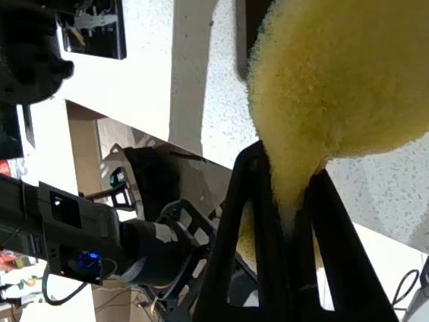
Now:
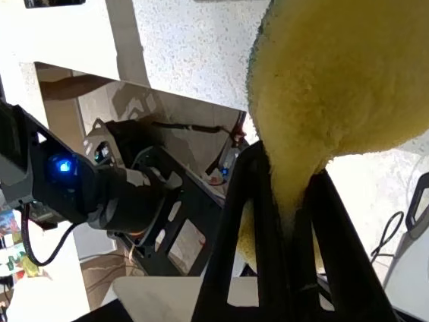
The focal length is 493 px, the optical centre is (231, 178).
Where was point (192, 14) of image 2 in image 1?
[235, 92]
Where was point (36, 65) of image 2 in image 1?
[67, 103]
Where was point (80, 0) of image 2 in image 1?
[120, 54]
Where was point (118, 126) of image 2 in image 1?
[136, 153]
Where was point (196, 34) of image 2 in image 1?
[237, 111]
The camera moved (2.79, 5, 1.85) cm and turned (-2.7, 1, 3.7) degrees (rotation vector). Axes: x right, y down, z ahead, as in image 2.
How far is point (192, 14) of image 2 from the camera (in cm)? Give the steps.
Same point in image 1: (235, 92)
Lens distortion: small
Corrected for the turn = (235, 92) rotated by (2.7, -1, -3.7) degrees = (220, 68)
Parallax in y = 68 − 14 = 54 px
Pixels from centre = 68 − 178 = -110 px
Depth = (focal length × move down − pixels from centre × move ahead) / parallax = (493 × 5 − (-110) × 1.85) / 54 = (2465 − (-203.5)) / 54 = 2668.5 / 54 = 49.4 cm
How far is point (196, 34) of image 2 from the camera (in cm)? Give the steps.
Same point in image 1: (237, 111)
Lens distortion: small
Corrected for the turn = (237, 111) rotated by (2.7, -1, -3.7) degrees = (223, 87)
Parallax in y = 87 − 34 = 53 px
Pixels from centre = 87 − 178 = -91 px
Depth = (focal length × move down − pixels from centre × move ahead) / parallax = (493 × 5 − (-91) × 1.85) / 53 = (2465 − (-168.35)) / 53 = 2633.35 / 53 = 49.7 cm
